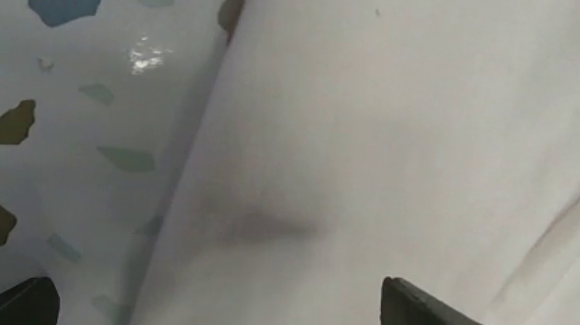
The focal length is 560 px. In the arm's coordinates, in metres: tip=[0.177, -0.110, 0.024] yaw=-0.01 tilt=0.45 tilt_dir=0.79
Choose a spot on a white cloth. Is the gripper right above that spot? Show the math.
White cloth: pixel (448, 110)
Going straight down, the gripper lands at: (200, 253)
Error right in the picture: about 0.077 m
Error up in the picture: about 0.035 m
Picture right, in the arm's axes = (cos(yaw), sin(yaw)) = (cos(-0.01), sin(-0.01)) = (1.000, -0.010)
Picture up, in the arm's axes = (-sin(yaw), cos(yaw)) = (0.010, 1.000)
Move = error right * picture right + error up * picture up = 0.077 * (1.000, -0.010) + 0.035 * (0.010, 1.000) = (0.077, 0.034) m
New position = tip + move = (0.177, -0.110) + (0.077, 0.034) = (0.254, -0.076) m
Distance to move = sqrt(0.077^2 + 0.034^2) = 0.084 m
Lined up (within 0.02 m)? 0.084 >= 0.02, so no
